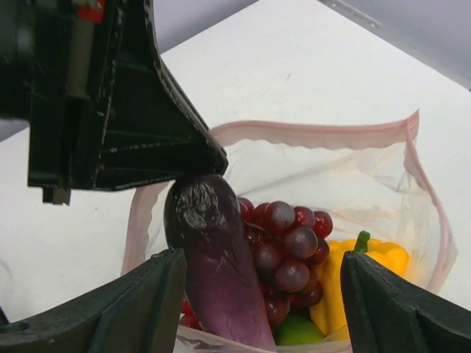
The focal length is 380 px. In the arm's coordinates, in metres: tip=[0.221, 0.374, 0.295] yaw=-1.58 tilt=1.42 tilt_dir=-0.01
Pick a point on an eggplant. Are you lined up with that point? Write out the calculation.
Eggplant: pixel (203, 224)
Spot straight below the gripper: (265, 305)
Offset right in the picture ≈ -0.029 m
Offset up in the picture ≈ 0.030 m
Picture right, in the arm's axes = (cos(yaw), sin(yaw)) = (cos(-1.58), sin(-1.58)) = (-0.009, -1.000)
Picture up, in the arm's axes = (-sin(yaw), cos(yaw)) = (1.000, -0.009)
Move = offset right × picture right + offset up × picture up = -0.029 × (-0.009, -1.000) + 0.030 × (1.000, -0.009) = (0.030, 0.029) m
Goal = tip + move = (0.221, 0.374) + (0.030, 0.029) = (0.251, 0.403) m
Distance to move = √(0.030² + 0.029²) = 0.042 m
Lined up (within 0.02 m)? 0.042 ≥ 0.02, so no
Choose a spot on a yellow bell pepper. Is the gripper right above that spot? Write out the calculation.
Yellow bell pepper: pixel (385, 252)
Spot straight below the gripper: (265, 305)
Offset right in the picture ≈ 0.084 m
Offset up in the picture ≈ 0.052 m
Picture right, in the arm's axes = (cos(yaw), sin(yaw)) = (cos(-1.58), sin(-1.58)) = (-0.009, -1.000)
Picture up, in the arm's axes = (-sin(yaw), cos(yaw)) = (1.000, -0.009)
Move = offset right × picture right + offset up × picture up = 0.084 × (-0.009, -1.000) + 0.052 × (1.000, -0.009) = (0.051, -0.084) m
Goal = tip + move = (0.221, 0.374) + (0.051, -0.084) = (0.272, 0.290) m
Distance to move = √(0.051² + (-0.084)²) = 0.098 m
Lined up (within 0.02 m)? 0.098 ≥ 0.02, so no
